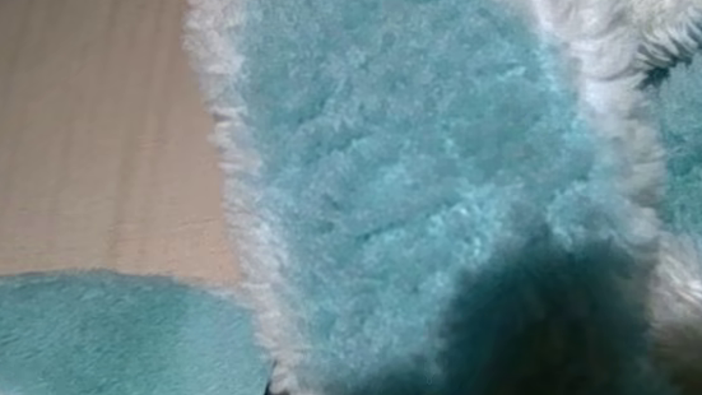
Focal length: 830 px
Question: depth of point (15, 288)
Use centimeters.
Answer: 17.2

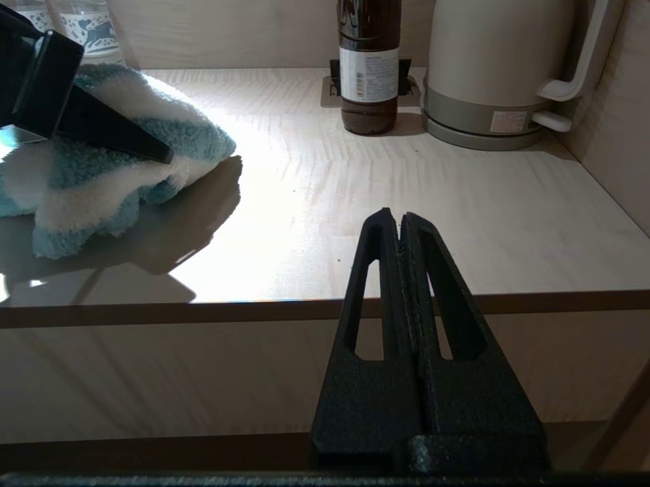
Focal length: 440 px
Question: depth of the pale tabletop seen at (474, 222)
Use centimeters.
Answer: 34.8

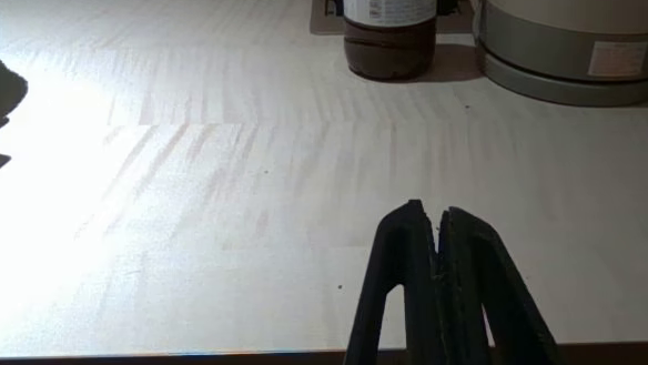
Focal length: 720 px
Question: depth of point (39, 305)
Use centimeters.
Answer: 31.5

